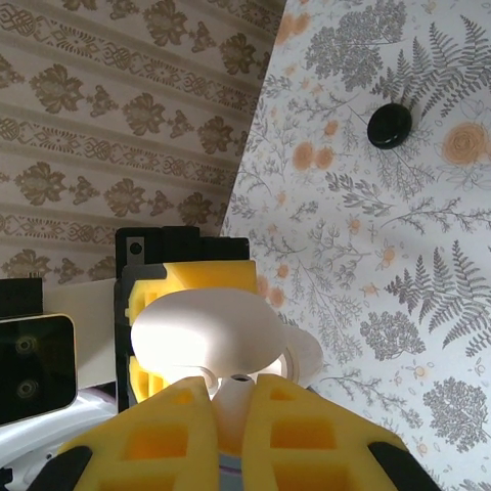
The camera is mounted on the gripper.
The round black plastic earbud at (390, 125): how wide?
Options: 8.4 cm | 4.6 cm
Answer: 4.6 cm
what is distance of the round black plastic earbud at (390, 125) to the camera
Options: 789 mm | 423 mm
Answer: 423 mm
